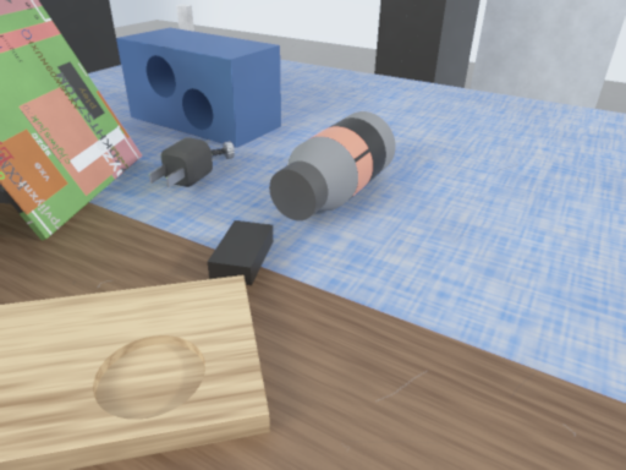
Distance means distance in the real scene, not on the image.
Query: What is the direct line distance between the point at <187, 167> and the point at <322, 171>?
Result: 92 millimeters
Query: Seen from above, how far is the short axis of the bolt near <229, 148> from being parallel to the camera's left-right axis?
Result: 62°
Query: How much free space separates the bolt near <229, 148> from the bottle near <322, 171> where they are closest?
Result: 66 millimeters
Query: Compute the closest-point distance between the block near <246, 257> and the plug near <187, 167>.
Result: 63 millimeters
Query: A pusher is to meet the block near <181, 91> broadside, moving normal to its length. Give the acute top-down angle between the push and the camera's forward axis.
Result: 33°
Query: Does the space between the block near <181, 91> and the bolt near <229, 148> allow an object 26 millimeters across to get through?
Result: no
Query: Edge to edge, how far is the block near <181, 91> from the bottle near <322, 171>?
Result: 78 millimeters
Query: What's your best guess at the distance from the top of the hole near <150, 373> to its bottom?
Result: 4 millimeters
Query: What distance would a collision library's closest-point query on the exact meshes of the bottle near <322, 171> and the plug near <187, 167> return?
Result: 60 millimeters
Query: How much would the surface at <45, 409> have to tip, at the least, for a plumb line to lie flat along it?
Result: 90°
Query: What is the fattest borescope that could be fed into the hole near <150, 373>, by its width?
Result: 38 millimeters
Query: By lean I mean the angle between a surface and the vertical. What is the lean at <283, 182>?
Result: 0°
